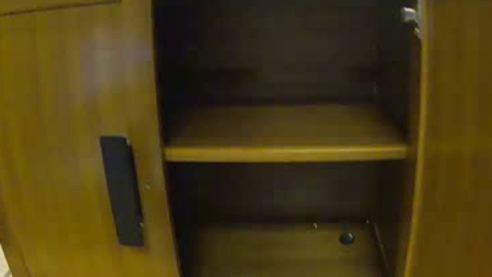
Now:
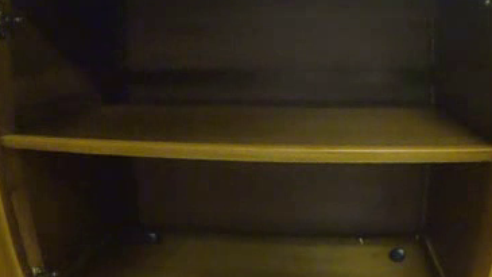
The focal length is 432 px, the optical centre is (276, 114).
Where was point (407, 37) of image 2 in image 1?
[352, 37]
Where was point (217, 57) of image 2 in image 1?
[178, 60]
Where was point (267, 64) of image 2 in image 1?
[223, 65]
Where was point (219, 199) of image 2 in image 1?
[186, 189]
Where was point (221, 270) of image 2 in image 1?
[188, 254]
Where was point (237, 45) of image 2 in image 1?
[196, 48]
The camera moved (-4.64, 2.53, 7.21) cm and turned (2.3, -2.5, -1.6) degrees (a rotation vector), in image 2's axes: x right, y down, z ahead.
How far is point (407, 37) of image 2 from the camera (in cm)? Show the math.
Match in image 1: (352, 37)
Lens distortion: too large to triangulate
Depth ≈ 71.1 cm
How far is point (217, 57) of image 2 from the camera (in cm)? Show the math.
Match in image 1: (178, 60)
Lens distortion: too large to triangulate
Depth ≈ 76.6 cm
